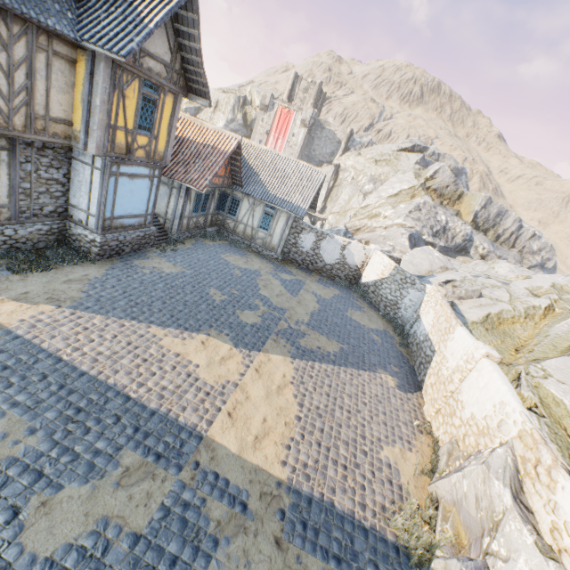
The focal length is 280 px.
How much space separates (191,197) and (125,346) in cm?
1013

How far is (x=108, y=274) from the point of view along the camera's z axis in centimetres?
1090

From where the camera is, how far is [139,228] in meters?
13.2

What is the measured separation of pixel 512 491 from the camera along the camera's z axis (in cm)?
571

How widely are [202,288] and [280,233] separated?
8.17 metres

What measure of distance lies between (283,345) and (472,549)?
7.16 m

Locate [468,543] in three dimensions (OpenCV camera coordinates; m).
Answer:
(3.82, 5.40, 5.95)

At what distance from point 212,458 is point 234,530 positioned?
1.40 metres

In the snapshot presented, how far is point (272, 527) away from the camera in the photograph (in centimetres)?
547

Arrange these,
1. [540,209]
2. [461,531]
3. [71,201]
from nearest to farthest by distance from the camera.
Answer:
[461,531]
[71,201]
[540,209]

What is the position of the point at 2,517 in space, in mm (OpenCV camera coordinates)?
(-4275, 3507, 4309)

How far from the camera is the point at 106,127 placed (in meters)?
9.67

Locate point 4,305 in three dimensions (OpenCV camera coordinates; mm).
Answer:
(-7726, 551, 7836)

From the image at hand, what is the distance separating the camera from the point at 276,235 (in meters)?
19.3

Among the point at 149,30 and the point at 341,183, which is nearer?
the point at 149,30

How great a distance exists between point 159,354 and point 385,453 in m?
7.04

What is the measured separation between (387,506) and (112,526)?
5.76 m

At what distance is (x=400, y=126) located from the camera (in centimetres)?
7638

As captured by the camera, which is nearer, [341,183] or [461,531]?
[461,531]

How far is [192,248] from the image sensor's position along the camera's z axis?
1612 centimetres

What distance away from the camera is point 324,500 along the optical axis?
6.29 meters

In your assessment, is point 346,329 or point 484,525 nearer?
point 484,525

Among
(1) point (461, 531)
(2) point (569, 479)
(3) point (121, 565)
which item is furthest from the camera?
(1) point (461, 531)
